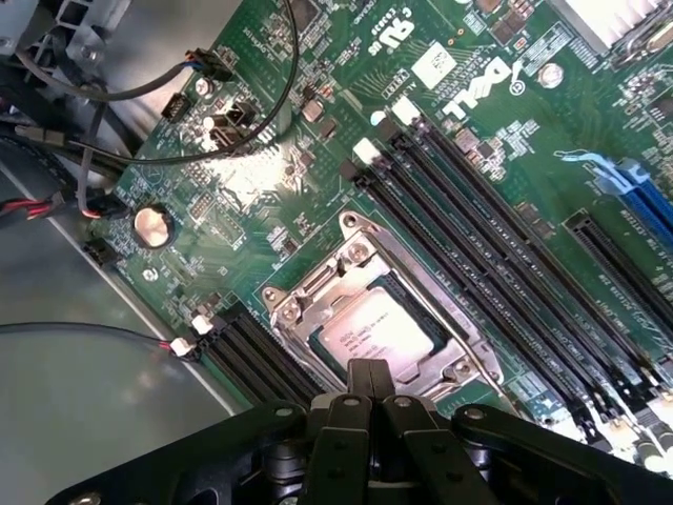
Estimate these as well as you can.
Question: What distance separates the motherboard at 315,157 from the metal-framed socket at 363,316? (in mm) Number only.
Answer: 73

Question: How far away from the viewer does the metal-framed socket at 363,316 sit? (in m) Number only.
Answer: 0.186

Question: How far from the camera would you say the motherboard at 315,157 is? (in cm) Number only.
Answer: 17.9

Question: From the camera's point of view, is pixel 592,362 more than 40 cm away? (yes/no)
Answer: No.

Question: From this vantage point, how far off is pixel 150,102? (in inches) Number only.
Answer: 8.2

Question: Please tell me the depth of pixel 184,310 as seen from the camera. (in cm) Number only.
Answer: 22.4

